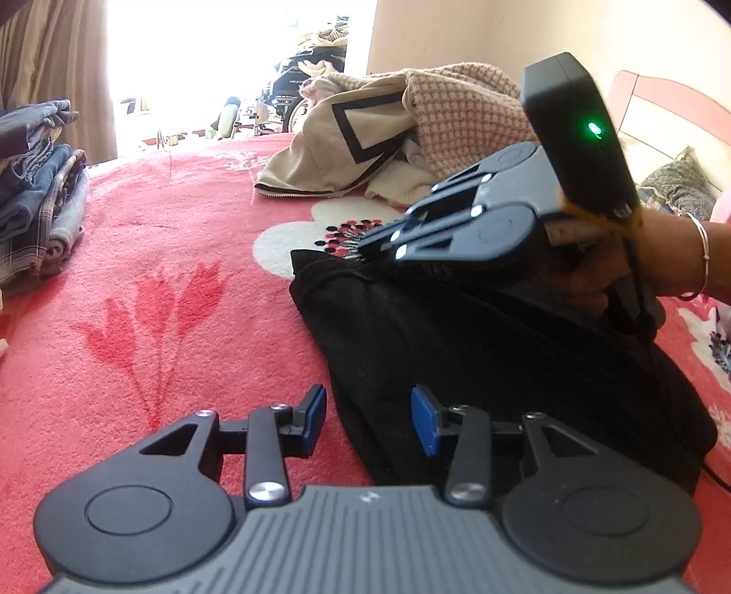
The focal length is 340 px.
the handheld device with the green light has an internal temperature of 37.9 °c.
<question>Would you say the pink bedspread at pixel x=160, y=228 sits under 0.2 m away from the camera?</question>
<answer>Nope.</answer>
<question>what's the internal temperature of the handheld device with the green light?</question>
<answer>its internal temperature is 37.9 °c.</answer>
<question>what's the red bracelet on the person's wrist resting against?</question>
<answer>the bracelet isn't red, it's silver or white, and it's just worn around the wrist.</answer>
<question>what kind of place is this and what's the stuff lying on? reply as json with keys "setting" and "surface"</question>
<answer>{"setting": "bedroom", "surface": "bed with a reddish-pink floral cover"}</answer>
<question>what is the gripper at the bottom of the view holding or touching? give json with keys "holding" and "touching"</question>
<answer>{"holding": null, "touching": null}</answer>
